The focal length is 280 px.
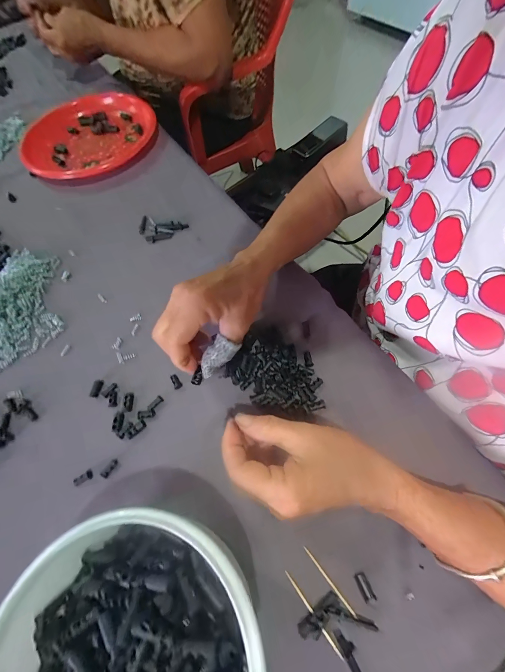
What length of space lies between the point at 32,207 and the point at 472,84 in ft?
1.75

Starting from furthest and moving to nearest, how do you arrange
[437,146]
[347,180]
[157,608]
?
[347,180] > [437,146] > [157,608]

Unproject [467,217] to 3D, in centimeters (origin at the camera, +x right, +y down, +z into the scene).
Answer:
(14.6, -8.1, 19.3)

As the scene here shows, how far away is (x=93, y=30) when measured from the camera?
498mm

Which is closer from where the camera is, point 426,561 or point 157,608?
point 157,608

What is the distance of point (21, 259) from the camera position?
382mm

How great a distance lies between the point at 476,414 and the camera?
0.741 feet

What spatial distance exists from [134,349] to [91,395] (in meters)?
0.06

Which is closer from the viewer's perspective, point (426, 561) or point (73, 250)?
point (426, 561)

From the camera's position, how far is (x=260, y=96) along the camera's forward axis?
28.82 inches

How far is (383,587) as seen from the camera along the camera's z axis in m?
0.21

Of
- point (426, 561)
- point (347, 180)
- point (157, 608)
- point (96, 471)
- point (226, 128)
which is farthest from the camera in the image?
point (226, 128)

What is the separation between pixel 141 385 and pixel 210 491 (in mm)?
127

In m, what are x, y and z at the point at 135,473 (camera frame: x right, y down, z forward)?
(-0.109, 0.129, 0.264)

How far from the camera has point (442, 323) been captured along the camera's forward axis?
0.23 metres

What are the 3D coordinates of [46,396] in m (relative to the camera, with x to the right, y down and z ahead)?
(-0.222, 0.065, 0.304)

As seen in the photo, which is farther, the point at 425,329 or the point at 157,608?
the point at 425,329

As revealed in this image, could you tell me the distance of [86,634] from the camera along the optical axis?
176 millimetres

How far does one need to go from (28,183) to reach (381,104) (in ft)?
1.72

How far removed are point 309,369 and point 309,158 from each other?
53.9cm

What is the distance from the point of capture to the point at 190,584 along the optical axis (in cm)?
17.4

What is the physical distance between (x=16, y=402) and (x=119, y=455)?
13.4 centimetres

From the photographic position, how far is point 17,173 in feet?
1.53
